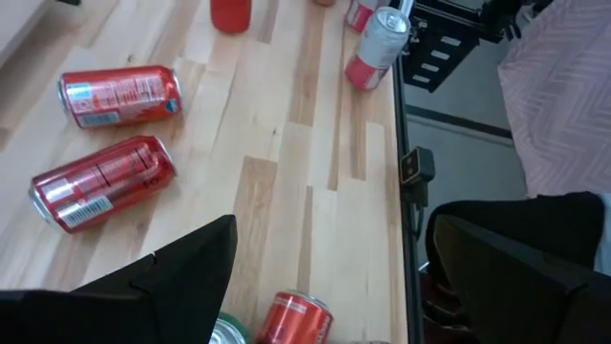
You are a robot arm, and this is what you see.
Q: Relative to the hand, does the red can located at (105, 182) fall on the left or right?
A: left
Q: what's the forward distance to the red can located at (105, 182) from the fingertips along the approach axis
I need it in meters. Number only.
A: 0.177
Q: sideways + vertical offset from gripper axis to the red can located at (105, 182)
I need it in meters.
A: left by 0.206, down by 0.052
